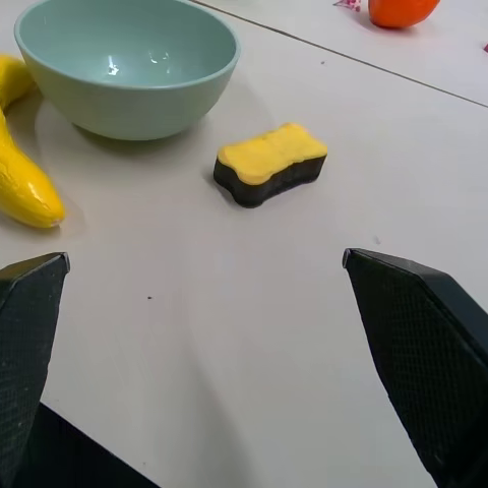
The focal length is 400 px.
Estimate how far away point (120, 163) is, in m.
0.253
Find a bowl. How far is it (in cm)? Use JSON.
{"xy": [132, 70], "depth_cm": 28.9}
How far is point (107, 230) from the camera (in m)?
0.218
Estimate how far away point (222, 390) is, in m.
0.168
